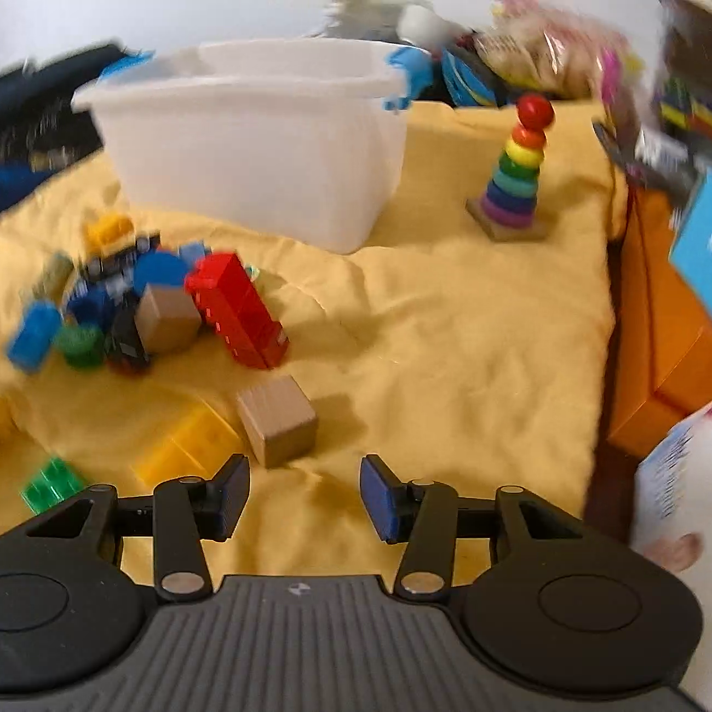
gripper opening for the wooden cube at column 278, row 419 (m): 0.03
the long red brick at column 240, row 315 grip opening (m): 0.03
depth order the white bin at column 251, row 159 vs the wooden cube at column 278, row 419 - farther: white bin
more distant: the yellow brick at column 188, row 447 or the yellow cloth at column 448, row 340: yellow cloth
